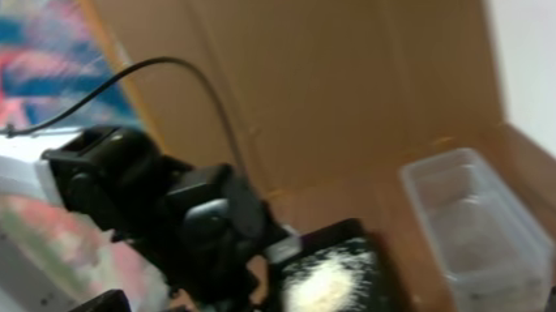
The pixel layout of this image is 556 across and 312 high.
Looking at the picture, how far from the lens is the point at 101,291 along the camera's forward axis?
3.997 ft

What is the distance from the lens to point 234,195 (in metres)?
0.380

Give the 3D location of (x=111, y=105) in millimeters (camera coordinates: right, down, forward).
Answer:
(-396, -122, 1075)

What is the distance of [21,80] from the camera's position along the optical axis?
3.507ft

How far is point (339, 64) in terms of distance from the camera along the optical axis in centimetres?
97.5

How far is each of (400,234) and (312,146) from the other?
370mm

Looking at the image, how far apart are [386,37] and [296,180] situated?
0.417 m

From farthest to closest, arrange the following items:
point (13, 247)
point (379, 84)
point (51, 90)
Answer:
point (51, 90), point (379, 84), point (13, 247)

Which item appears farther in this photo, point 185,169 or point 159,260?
point 185,169

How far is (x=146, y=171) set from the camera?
1.311 ft

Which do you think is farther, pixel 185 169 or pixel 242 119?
pixel 242 119

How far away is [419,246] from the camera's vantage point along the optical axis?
0.706 metres

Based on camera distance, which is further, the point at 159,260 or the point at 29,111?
the point at 29,111

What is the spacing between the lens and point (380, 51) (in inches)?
37.58

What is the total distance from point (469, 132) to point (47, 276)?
2.993 ft

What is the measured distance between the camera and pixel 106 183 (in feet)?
1.204

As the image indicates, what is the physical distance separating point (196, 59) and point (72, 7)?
0.286 m

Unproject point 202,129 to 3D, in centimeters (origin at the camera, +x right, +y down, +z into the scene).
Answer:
(-18.0, -6.3, 106.8)

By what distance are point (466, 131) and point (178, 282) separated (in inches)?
32.95

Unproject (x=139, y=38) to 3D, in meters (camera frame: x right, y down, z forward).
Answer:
(-0.306, -0.262, 0.995)

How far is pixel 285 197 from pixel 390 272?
0.450 m

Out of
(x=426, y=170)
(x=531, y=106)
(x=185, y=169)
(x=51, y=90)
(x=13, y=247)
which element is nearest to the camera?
(x=185, y=169)

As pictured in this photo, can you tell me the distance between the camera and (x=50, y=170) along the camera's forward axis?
1.247 ft
